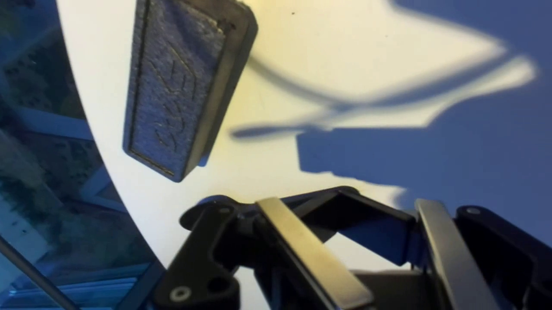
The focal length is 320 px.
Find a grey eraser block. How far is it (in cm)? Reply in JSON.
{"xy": [172, 85], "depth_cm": 17.4}
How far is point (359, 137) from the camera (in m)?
0.185
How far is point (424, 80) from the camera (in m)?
0.155
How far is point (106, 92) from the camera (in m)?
0.240
